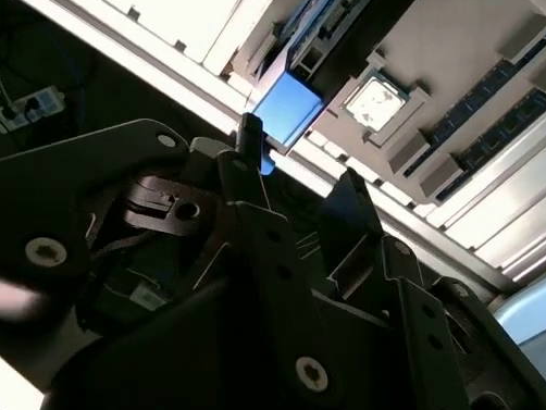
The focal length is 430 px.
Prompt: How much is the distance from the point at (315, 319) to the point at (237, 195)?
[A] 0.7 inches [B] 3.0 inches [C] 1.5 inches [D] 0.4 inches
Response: C

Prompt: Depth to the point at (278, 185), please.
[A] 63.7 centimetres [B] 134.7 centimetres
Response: B

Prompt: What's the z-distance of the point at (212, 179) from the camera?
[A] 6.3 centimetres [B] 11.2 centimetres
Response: B

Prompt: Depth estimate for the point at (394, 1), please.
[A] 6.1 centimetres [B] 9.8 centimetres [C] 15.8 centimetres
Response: C

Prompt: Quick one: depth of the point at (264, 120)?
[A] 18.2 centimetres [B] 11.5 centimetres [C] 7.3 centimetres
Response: A

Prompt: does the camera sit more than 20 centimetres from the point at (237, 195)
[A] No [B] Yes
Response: A

